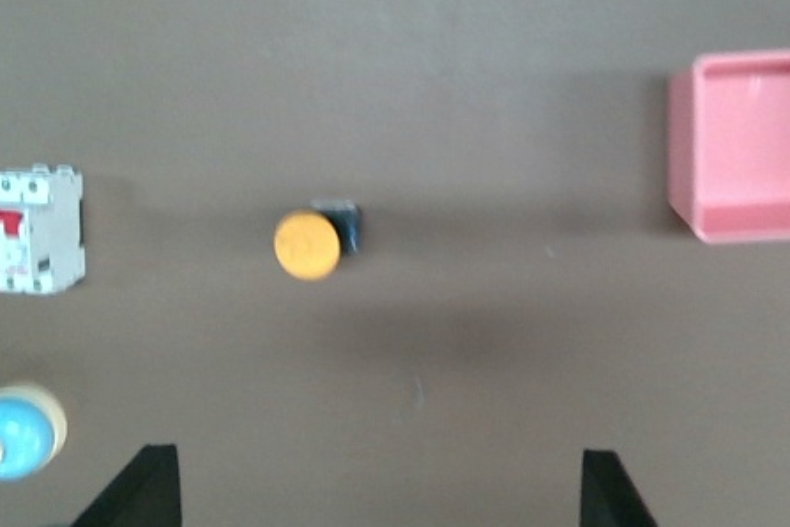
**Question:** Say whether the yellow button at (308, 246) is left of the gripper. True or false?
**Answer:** True

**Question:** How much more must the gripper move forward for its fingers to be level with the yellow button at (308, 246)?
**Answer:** 24.1 cm

